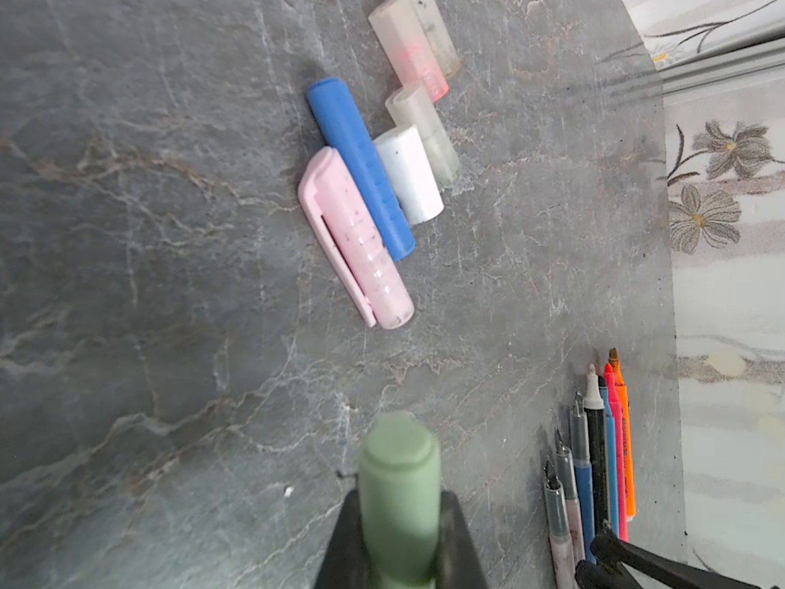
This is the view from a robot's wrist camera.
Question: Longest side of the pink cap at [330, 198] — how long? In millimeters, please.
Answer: 56 mm

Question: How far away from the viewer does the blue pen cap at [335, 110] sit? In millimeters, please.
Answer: 134 mm

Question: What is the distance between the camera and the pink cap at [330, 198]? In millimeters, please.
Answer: 131 mm

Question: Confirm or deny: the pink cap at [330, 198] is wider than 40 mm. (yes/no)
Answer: no

